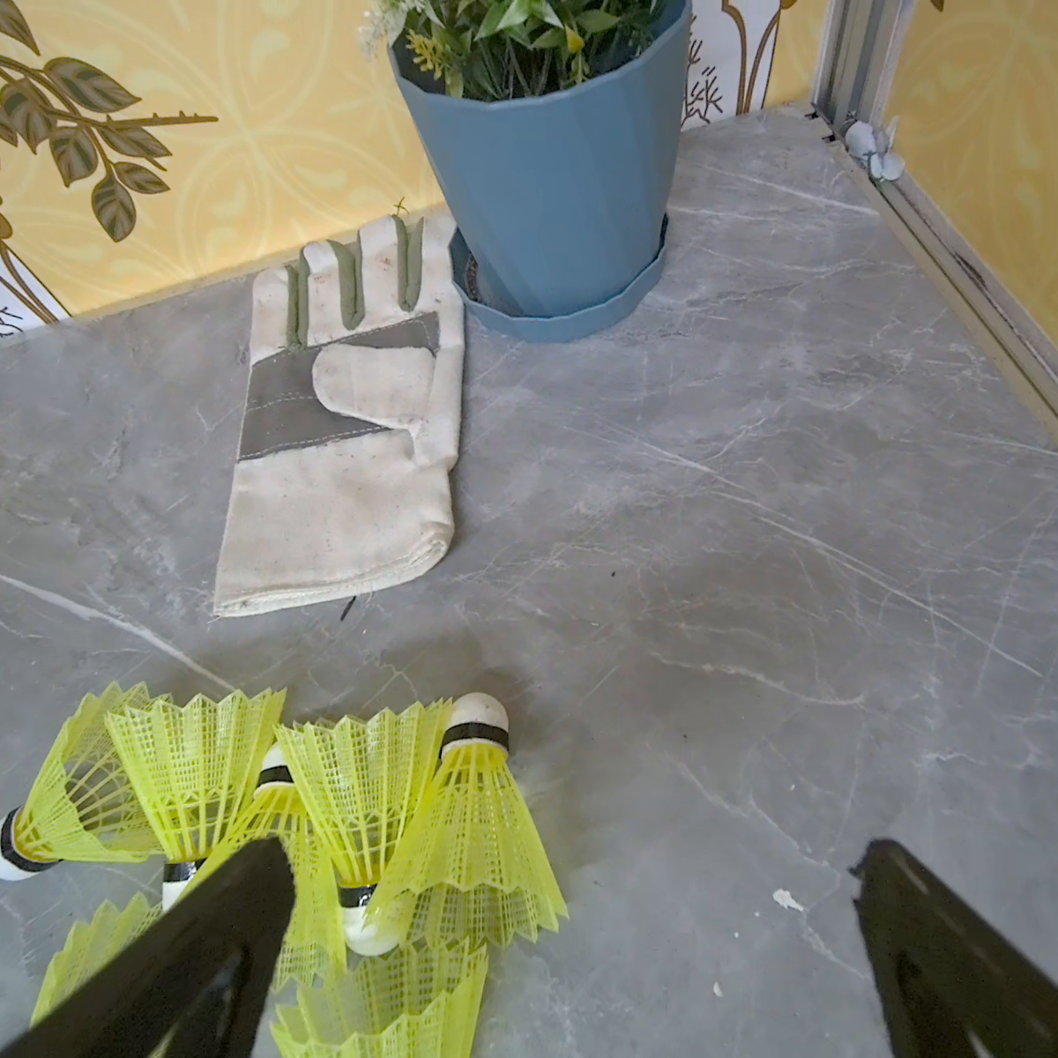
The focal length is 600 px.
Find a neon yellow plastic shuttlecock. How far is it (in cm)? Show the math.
Position in the image: (360, 1023)
Edges: (296, 1002), (480, 1002)
Size in the image = 480 − 296 = 184 px
Physical size ≈ 6.3 cm
Depth = focal length × physical size ÷ size in the image = 600 × 6.3 ÷ 184 = 20.5 cm
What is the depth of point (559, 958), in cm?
21.4
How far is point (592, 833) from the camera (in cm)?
23.1
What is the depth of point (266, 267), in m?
0.417
